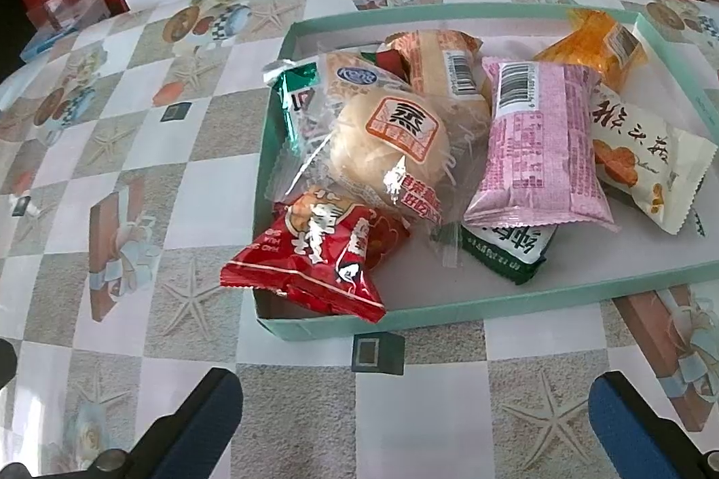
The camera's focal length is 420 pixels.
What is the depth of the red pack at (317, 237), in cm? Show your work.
True size: about 4.9 cm
Edges: (299, 305), (331, 191)
Size in the image = sqrt((331 - 299)^2 + (305 - 191)^2) = 118 px
Depth = focal length * true size / size in the image = 420 * 4.9 / 118 = 17.4 cm
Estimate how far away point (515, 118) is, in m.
0.18
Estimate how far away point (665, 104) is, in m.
0.26
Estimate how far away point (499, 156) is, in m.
0.17
